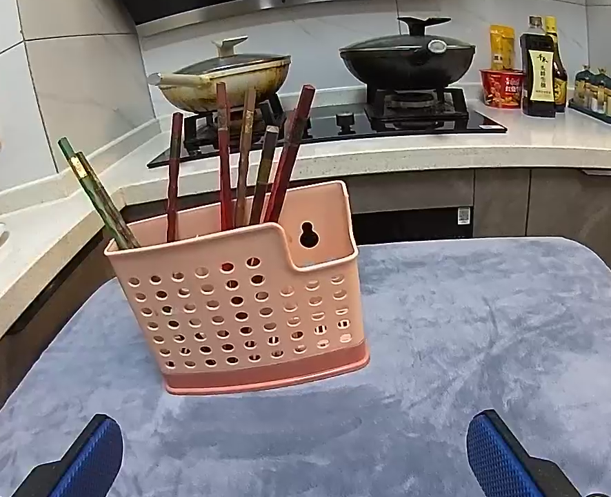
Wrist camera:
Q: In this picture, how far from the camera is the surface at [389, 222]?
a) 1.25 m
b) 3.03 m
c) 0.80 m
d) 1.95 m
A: c)
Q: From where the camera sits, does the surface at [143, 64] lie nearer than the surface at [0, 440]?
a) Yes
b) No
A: b)
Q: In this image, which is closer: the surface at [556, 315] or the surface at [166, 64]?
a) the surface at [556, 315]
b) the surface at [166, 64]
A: a)
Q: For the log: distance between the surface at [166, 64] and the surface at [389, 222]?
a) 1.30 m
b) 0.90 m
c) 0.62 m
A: b)
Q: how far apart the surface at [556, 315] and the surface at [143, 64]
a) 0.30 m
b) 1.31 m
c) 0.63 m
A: b)
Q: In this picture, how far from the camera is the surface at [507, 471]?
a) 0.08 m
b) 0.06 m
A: a)
